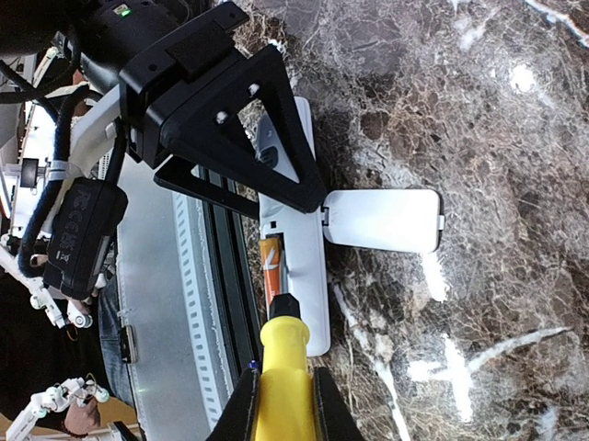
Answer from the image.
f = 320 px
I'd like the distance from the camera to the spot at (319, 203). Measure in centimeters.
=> About 15.2cm
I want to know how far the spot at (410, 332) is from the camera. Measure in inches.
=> About 5.0in
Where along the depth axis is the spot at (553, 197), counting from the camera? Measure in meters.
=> About 0.085m
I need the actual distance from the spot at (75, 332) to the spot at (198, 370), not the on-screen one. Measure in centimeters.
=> About 74.4cm
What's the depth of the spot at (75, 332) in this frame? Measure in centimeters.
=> About 76.5cm
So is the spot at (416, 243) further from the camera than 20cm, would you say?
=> No
